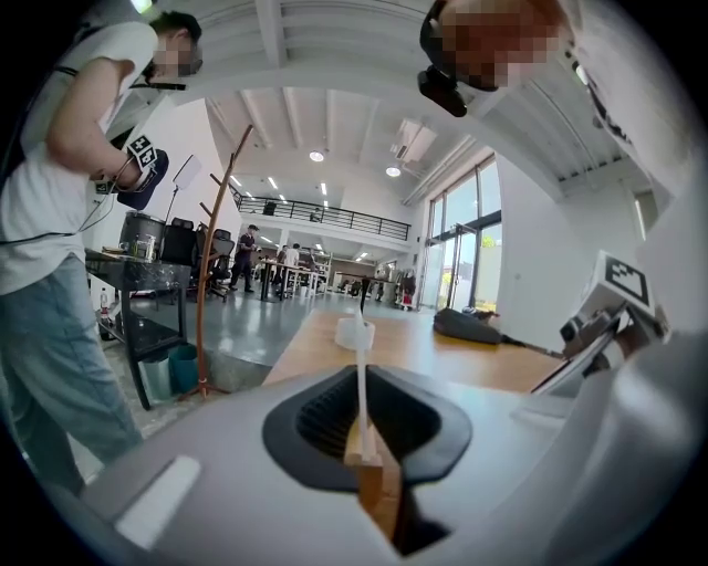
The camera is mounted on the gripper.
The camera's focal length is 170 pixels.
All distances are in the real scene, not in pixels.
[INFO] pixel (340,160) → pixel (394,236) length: 3.27 m
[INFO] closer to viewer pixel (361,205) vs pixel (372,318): Pixel (372,318)
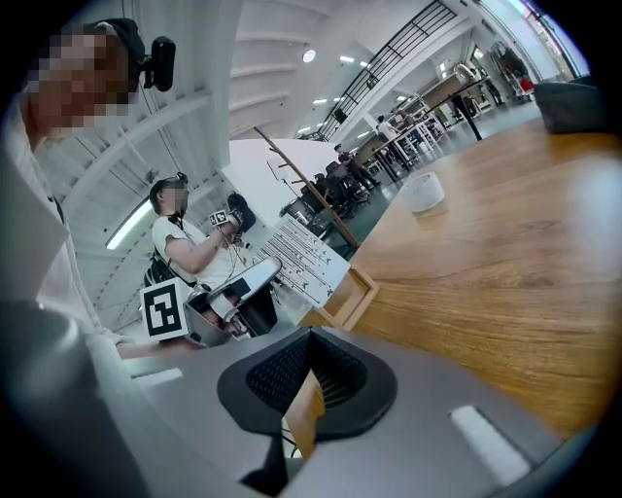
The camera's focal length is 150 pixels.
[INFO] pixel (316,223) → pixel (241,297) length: 1.33 m
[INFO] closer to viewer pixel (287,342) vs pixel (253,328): Pixel (287,342)
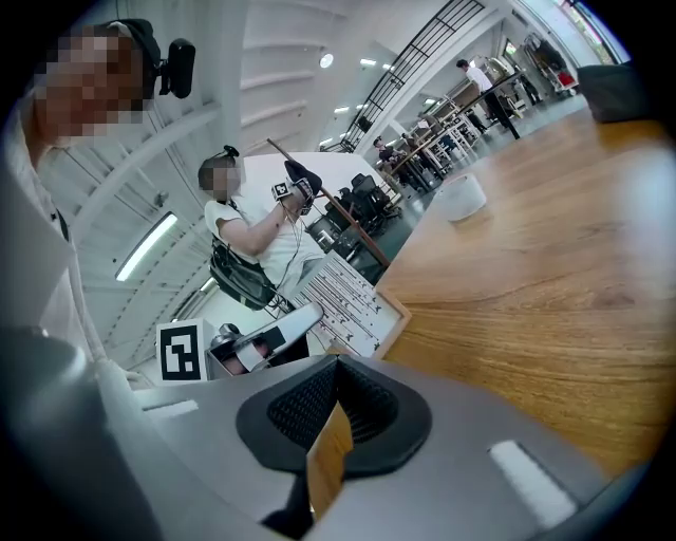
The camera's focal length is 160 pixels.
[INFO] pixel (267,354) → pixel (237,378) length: 0.09 m
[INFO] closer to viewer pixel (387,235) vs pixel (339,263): Pixel (339,263)
